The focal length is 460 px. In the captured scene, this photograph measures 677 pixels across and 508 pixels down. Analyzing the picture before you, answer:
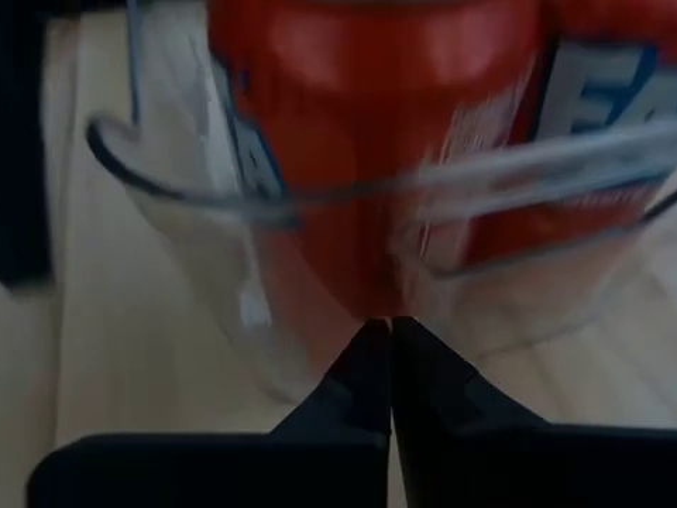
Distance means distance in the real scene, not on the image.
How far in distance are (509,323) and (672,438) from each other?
146 millimetres

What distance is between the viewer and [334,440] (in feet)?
0.112

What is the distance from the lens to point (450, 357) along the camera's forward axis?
8.1cm

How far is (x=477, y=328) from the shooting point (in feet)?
0.568

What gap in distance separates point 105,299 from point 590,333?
189 millimetres

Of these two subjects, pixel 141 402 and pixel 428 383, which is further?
pixel 141 402

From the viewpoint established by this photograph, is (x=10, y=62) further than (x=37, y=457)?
No

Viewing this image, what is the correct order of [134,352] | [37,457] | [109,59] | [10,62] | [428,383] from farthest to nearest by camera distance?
[109,59] > [134,352] > [37,457] > [10,62] > [428,383]

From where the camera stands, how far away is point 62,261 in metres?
0.195

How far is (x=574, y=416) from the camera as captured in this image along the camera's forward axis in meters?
0.152

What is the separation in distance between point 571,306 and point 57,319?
0.660 feet

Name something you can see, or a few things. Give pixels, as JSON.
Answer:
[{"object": "clear bin", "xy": [232, 268]}]

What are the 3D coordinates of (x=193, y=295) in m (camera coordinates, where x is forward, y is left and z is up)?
(0.183, 0.058, -0.017)

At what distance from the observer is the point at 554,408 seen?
0.505ft

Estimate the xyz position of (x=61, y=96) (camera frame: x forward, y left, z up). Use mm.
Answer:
(275, 169, 96)

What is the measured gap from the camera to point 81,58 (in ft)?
0.998

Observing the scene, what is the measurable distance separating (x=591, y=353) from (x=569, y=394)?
2.0 cm

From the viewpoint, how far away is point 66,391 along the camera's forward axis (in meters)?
0.158
